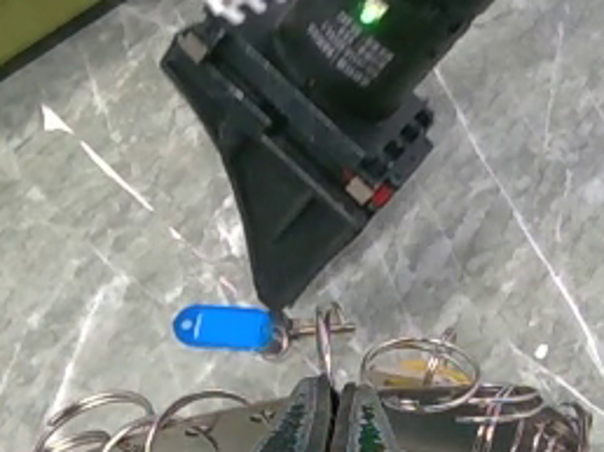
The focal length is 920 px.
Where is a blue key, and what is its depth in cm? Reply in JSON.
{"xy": [207, 326], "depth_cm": 44.5}
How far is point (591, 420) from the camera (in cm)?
43.1
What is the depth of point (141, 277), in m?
0.465
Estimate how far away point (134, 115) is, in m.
0.511
